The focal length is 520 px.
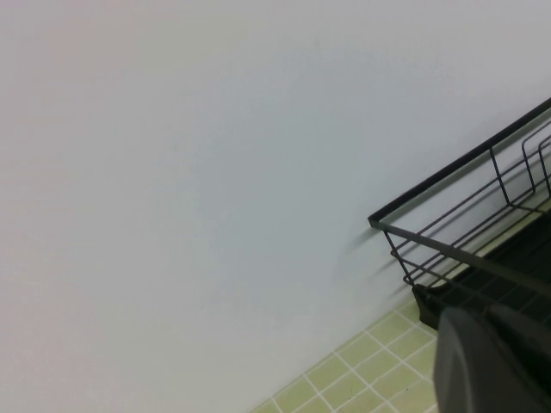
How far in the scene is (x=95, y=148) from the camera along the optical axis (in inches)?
18.41

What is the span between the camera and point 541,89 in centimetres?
66.8

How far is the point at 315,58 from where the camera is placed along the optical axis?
530mm

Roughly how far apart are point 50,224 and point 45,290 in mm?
64

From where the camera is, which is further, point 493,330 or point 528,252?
point 528,252

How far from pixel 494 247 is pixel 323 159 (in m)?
0.29

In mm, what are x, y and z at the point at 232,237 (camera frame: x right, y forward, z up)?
(-43, 547, -26)

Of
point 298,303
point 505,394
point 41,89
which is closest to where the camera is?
point 505,394

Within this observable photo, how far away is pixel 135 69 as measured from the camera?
1.517 ft

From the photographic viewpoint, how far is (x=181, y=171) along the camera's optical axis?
0.50 m

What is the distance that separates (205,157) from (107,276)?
0.15 meters

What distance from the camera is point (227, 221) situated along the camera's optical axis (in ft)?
1.77

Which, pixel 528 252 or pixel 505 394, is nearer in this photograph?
pixel 505 394

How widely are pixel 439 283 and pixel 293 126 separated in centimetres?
29.6

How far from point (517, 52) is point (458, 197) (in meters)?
0.19

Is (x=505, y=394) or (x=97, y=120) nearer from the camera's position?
(x=505, y=394)

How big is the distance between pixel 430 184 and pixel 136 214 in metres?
0.35

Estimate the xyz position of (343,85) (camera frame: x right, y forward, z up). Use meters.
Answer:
(0.076, 0.551, 0.135)

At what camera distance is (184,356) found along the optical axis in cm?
56.5

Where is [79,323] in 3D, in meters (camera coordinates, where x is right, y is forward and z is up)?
(-0.187, 0.509, -0.107)

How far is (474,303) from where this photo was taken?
2.042 ft

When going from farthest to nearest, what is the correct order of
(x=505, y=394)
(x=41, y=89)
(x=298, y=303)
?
1. (x=298, y=303)
2. (x=41, y=89)
3. (x=505, y=394)

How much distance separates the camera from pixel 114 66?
1.493 ft
